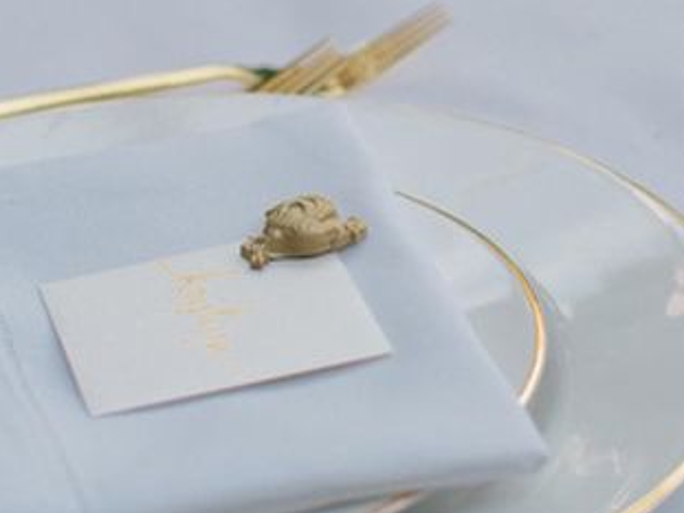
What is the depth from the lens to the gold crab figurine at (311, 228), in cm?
76.1
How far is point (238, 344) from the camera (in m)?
0.732
